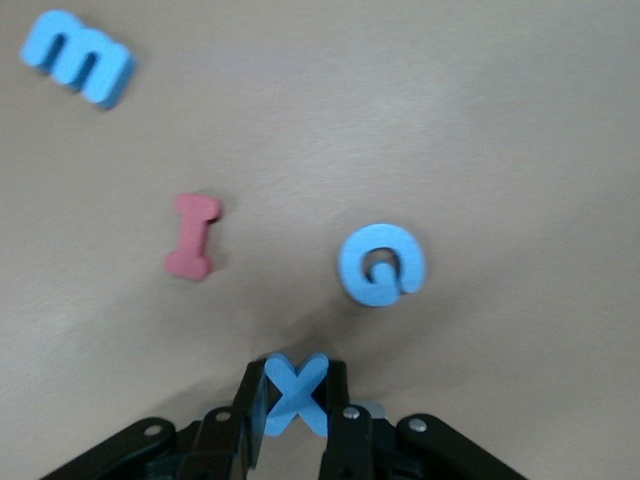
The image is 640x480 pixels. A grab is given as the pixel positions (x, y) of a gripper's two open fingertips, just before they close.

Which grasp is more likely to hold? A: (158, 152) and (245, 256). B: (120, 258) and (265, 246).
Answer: B

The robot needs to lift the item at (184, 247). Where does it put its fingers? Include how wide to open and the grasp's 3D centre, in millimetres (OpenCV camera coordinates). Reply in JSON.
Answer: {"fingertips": [[181, 309], [213, 159]], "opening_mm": 61, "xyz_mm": [-49, -2, 153]}

